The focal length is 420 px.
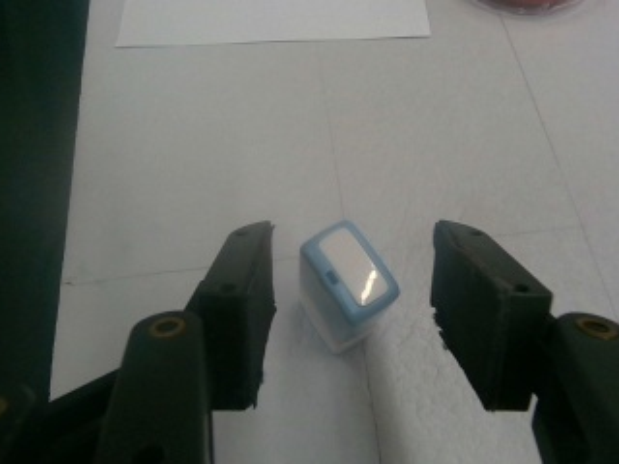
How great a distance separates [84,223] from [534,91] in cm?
20.0

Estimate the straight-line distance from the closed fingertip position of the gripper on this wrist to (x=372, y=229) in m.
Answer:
0.053

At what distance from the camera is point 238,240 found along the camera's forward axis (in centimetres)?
9.5

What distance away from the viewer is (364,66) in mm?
192

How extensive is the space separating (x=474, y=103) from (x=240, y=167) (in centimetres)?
10.6

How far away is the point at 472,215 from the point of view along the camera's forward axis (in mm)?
164

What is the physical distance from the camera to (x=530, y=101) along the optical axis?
183 mm

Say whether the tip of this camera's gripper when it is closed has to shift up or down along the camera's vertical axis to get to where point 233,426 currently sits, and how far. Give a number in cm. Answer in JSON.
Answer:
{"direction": "down", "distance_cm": 5.6}

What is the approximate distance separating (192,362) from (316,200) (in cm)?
11.2

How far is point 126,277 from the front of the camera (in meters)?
0.157

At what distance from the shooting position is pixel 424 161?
0.173 metres

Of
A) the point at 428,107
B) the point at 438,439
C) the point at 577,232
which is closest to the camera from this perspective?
the point at 438,439

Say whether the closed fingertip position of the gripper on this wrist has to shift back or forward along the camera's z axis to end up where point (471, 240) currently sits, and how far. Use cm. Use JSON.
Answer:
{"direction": "back", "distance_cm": 2.2}

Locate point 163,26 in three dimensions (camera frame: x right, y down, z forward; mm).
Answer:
(-70, -99, 202)

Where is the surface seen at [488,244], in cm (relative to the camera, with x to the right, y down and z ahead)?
(3.8, 0.3, 8.8)

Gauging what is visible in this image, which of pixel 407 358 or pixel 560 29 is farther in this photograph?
pixel 560 29

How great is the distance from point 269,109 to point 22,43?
123 mm

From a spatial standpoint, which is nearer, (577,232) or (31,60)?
(577,232)

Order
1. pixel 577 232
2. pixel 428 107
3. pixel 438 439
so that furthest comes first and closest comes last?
pixel 428 107, pixel 577 232, pixel 438 439

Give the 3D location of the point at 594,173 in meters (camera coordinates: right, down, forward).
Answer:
(0.117, -0.024, 0.170)

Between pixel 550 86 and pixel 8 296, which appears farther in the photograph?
pixel 550 86

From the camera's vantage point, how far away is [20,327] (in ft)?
0.495

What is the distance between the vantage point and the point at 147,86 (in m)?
0.189

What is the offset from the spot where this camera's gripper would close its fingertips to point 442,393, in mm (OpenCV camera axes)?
(34, 46, 29)

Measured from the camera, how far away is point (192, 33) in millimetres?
200

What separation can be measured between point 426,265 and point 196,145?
0.347 ft

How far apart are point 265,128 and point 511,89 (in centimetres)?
11.1
